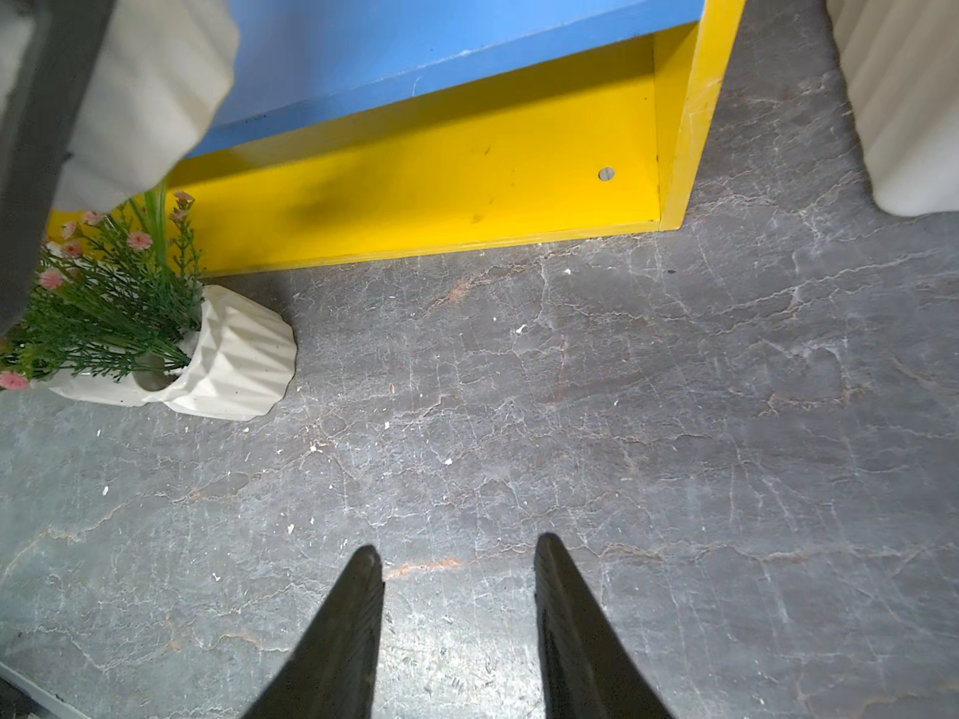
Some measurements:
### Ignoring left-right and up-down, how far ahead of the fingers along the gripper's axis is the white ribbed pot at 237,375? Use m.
0.184 m

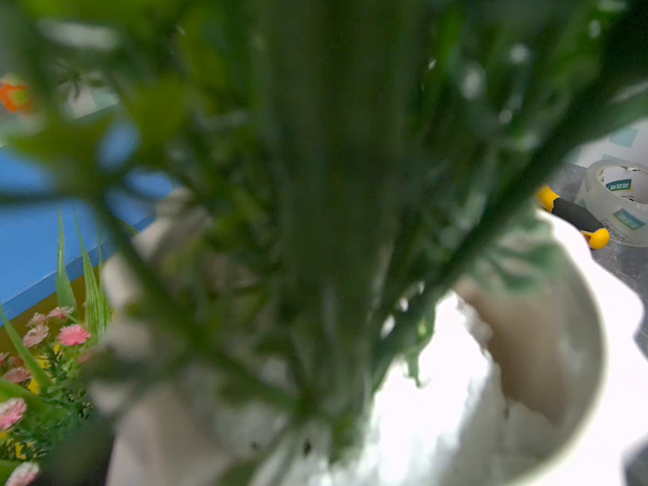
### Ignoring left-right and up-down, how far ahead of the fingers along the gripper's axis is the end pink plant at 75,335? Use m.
0.065 m

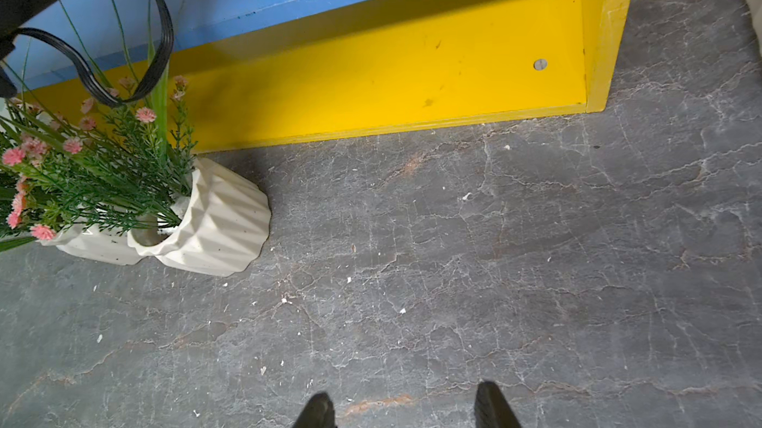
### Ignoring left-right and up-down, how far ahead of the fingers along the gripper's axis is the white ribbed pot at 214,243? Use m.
0.194 m

